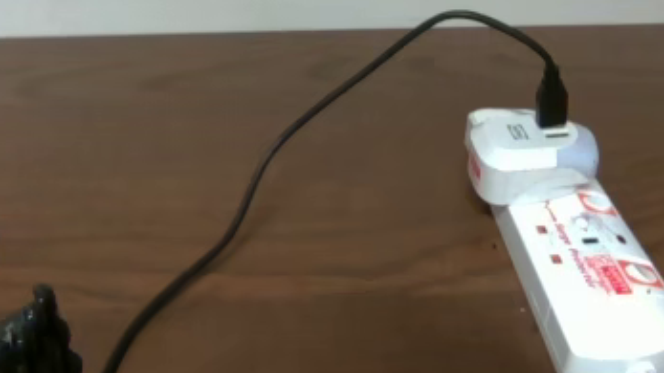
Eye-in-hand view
depth to the spot at pixel (617, 175) = 40 cm
viewer distance to the spot at pixel (87, 43) = 59 cm
the spot at pixel (230, 307) depth value = 33 cm
the spot at pixel (563, 157) depth = 33 cm
depth reading for the spot at pixel (75, 303) = 33 cm
the spot at pixel (54, 16) camera range = 59 cm
